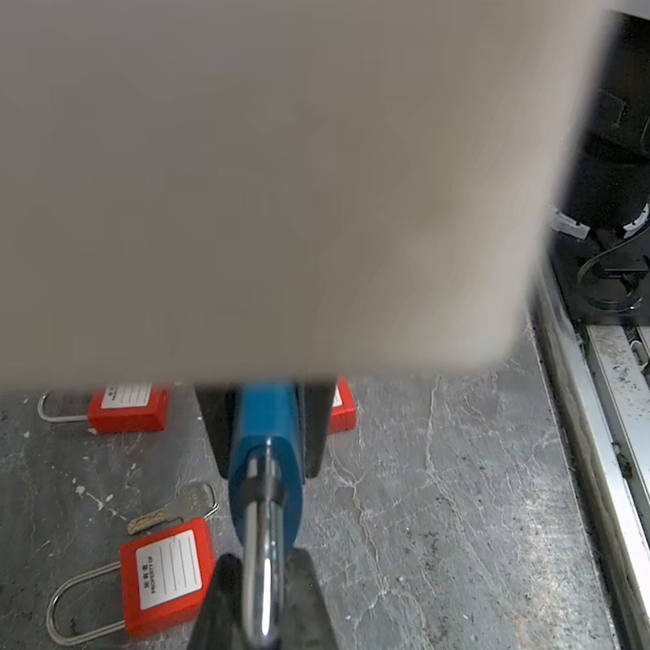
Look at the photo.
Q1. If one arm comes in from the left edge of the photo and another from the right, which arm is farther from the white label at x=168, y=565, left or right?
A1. right

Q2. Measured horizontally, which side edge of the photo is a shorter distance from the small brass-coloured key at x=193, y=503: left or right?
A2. left

